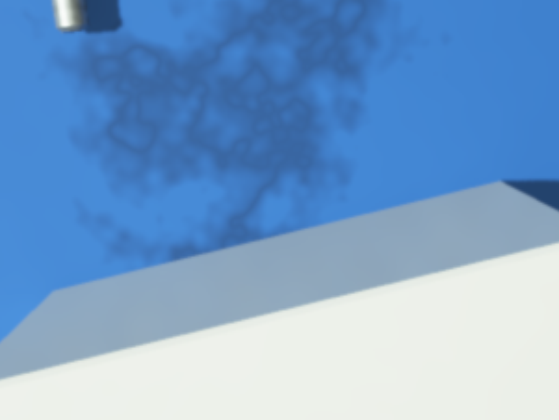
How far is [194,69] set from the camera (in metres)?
0.190

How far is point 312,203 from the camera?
0.636ft

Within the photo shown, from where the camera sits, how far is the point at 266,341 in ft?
0.433

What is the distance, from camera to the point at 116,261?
19.6cm

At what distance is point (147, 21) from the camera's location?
189 mm

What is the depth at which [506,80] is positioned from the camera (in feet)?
0.623
